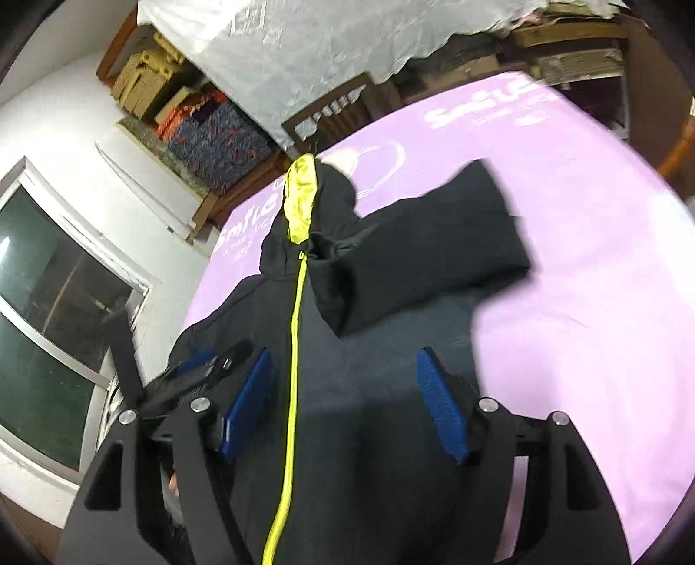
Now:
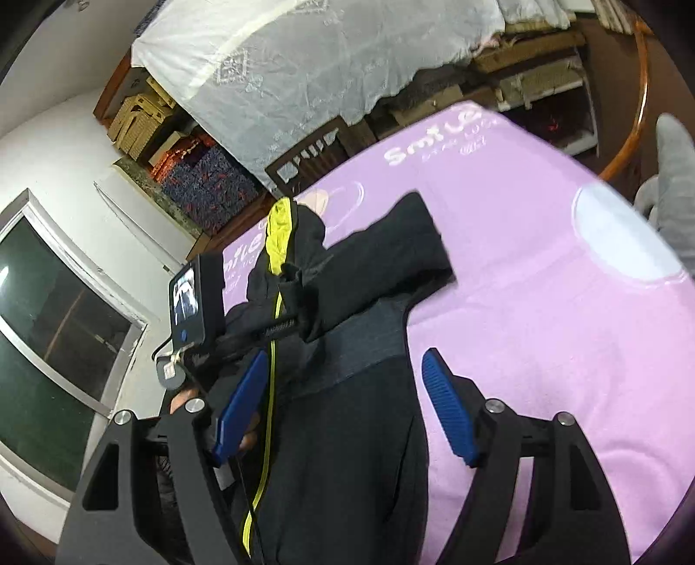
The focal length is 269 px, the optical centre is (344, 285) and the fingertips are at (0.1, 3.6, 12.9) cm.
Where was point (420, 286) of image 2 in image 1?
[493, 280]
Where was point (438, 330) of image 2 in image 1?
[516, 341]
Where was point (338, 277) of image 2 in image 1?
[383, 257]
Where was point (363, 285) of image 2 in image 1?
[420, 270]
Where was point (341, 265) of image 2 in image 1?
[388, 242]
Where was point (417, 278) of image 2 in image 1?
[494, 272]
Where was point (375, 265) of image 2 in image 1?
[438, 247]
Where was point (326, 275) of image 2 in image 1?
[365, 252]
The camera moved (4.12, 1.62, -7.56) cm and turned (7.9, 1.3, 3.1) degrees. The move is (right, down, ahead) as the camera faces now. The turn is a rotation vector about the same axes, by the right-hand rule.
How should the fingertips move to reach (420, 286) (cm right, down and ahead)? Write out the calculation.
In image 1: (493, 280)
Lens distortion: too large to triangulate
Depth by eye ≈ 27.9 cm
Right of the camera ≈ 8.1 cm
Down from the camera ≈ 0.1 cm
Offset = (right, down, depth) - fingertips = (8.1, 0.1, 27.9) - (0.1, 3.6, 12.9) = (8.0, -3.5, 15.0) cm
Between the fingers? no
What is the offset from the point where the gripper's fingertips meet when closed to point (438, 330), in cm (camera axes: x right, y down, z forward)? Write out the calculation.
In image 1: (516, 341)
Lens distortion: too large to triangulate
Depth by eye ≈ 24.3 cm
Right of the camera ≈ 8.9 cm
Down from the camera ≈ 4.3 cm
Offset = (right, down, depth) - fingertips = (8.9, 4.3, 24.3) - (0.1, 3.6, 12.9) = (8.8, 0.7, 11.4) cm
Between the fingers? no
